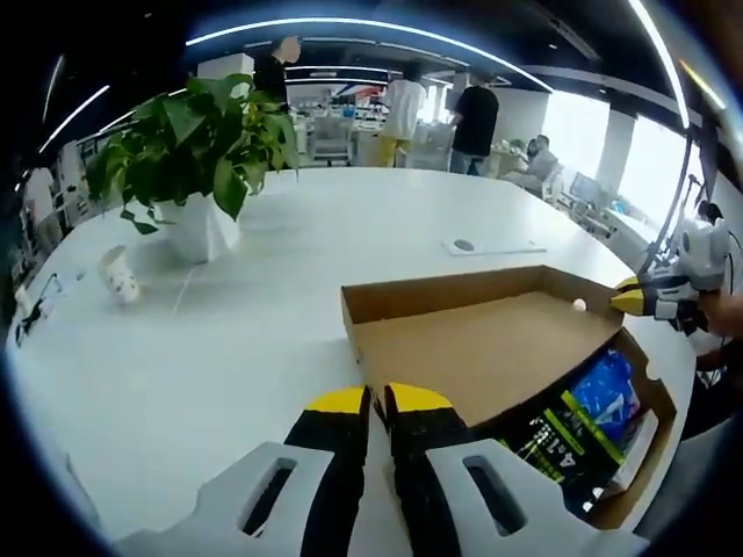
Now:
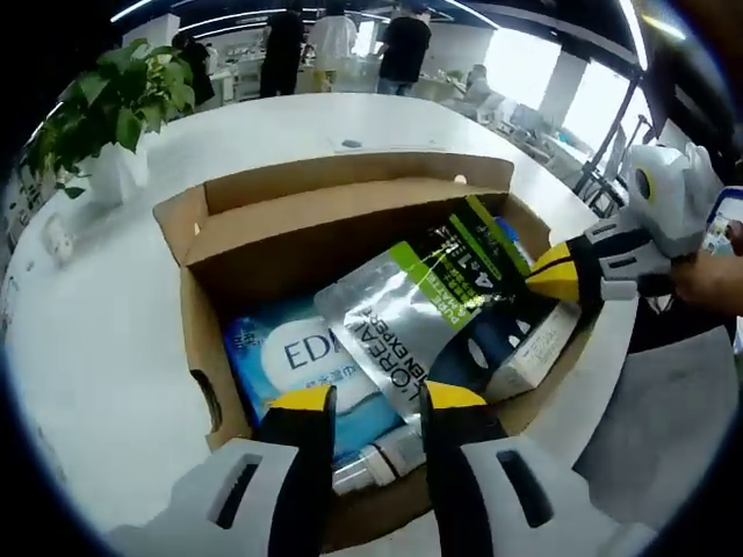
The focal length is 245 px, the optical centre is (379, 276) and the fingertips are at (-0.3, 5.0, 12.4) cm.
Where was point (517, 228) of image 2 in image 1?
[627, 359]
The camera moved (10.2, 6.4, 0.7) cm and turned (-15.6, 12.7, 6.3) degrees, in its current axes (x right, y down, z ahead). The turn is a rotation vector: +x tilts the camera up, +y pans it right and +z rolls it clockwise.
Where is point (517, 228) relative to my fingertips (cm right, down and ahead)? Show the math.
Match in image 1: (627, 359)
Lens distortion: too large to triangulate
Depth: about 22.7 cm
Right of the camera: about 14.6 cm
Down from the camera: about -5.1 cm
From the fingertips = (right, down, depth) - fingertips = (14.6, -5.1, 22.7) - (-0.3, 5.0, 12.4) = (14.9, -10.1, 10.3) cm
Between the fingers? no
